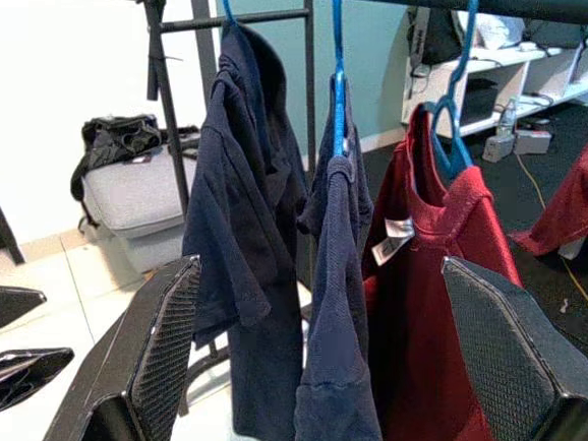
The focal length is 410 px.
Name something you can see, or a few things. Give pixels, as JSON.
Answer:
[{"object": "white neck label", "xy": [393, 242]}]

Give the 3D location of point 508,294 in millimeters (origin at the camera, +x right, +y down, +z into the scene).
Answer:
(46, 16, 88)

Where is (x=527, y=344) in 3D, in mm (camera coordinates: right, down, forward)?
(43, 23, 76)

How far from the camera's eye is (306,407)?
0.264m

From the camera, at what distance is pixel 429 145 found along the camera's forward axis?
1.078 feet

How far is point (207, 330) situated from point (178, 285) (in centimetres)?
35.4

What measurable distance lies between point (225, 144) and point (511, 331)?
346mm

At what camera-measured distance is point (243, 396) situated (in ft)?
2.238

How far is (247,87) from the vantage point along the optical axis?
17.15 inches

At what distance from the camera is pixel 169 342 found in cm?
8.4

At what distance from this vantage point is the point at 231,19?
0.429 metres

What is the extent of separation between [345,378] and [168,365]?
18.2 centimetres

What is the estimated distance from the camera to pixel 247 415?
0.709 metres

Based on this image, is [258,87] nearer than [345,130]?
No

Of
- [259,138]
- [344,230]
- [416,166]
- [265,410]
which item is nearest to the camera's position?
[344,230]

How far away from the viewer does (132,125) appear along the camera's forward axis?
1367mm

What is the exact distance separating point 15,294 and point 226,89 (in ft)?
0.862
